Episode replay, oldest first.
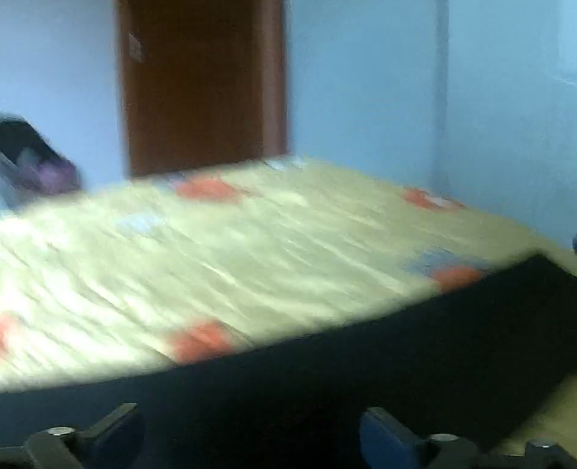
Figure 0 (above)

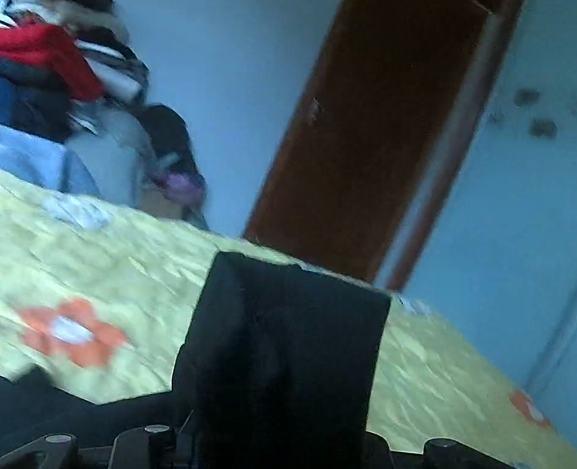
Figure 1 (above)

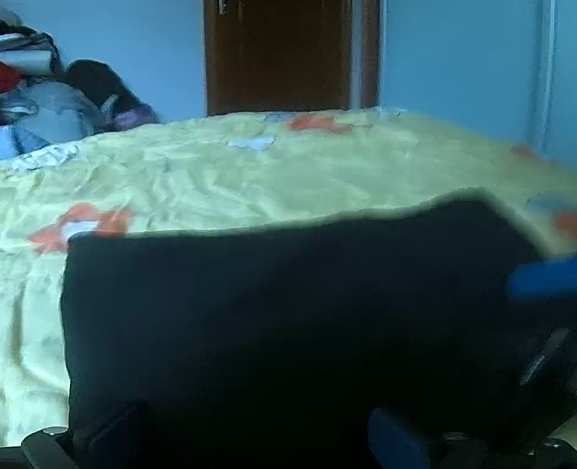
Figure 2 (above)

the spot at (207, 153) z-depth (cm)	53.0
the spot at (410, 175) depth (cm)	46.6
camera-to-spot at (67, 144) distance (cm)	62.7
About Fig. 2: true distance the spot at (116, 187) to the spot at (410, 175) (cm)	29.9
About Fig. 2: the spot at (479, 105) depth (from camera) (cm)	112.0
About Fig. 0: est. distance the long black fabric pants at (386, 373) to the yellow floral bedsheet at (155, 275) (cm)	24.2
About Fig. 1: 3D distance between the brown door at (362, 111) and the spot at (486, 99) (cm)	108.5
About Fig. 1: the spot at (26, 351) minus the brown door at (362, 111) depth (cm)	-226.5
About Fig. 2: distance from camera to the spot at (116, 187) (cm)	42.5
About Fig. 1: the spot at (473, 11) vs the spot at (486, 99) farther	spot at (473, 11)
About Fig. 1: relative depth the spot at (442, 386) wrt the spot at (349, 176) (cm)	-211.6
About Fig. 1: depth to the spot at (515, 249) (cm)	116.1
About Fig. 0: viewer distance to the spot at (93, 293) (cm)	38.0
